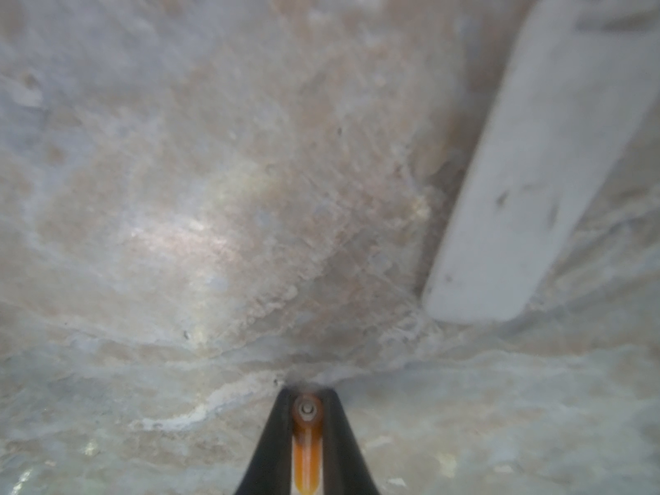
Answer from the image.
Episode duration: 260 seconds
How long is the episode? The episode lasts 260 seconds.
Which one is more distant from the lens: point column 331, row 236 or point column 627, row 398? point column 627, row 398
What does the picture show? A pale, flat, elongated object with dark marks lies on a mottled stone-like surface, with a dark and orange gripper tip at the bottom edge.
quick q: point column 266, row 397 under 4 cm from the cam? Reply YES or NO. NO.
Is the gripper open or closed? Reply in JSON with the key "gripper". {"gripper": "closed"}
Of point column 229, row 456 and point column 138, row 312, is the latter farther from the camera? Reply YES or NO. NO.
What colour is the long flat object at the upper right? white or light grey
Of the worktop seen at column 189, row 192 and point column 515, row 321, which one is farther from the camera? point column 515, row 321
